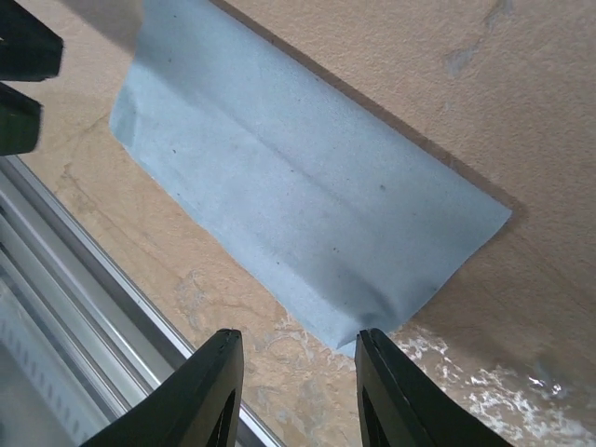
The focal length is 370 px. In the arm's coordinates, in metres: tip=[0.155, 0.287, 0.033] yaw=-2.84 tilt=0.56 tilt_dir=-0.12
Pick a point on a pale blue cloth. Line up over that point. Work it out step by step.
Pale blue cloth: pixel (340, 214)
Spot straight below the gripper: (340, 309)
Error right in the image ≈ -0.001 m
Error up in the image ≈ 0.031 m
Image right, in the arm's axes = (cos(yaw), sin(yaw)) = (cos(-2.84), sin(-2.84)) = (-0.955, -0.297)
Image up, in the arm's axes = (-sin(yaw), cos(yaw)) = (0.297, -0.955)
Move = error right × image right + error up × image up = -0.001 × (-0.955, -0.297) + 0.031 × (0.297, -0.955) = (0.010, -0.029) m
New position = tip + move = (0.155, 0.287) + (0.010, -0.029) = (0.165, 0.258) m
Length of the move = √(0.010² + (-0.029)²) = 0.031 m
Lined up before the move (within 0.02 m)? 0.031 ≥ 0.02, so no
